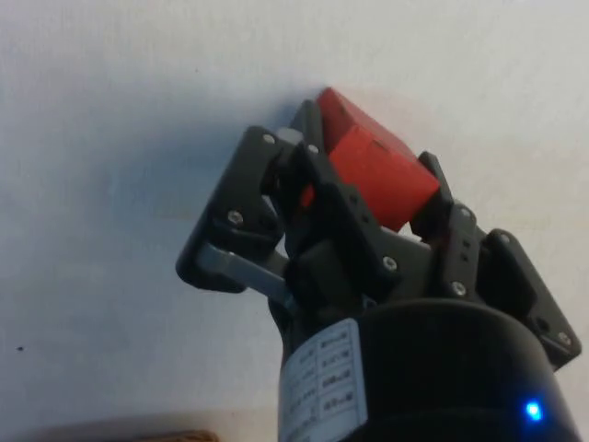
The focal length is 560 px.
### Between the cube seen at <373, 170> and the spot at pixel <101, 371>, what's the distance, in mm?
197 mm.

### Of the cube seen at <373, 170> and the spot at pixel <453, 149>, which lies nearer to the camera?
The cube seen at <373, 170>.

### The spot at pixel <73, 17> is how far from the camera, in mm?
215 mm.

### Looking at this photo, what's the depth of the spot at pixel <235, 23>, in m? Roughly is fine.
0.23 m.

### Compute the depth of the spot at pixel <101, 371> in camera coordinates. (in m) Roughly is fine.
0.31 m.

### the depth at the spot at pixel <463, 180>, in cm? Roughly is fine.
29 cm.

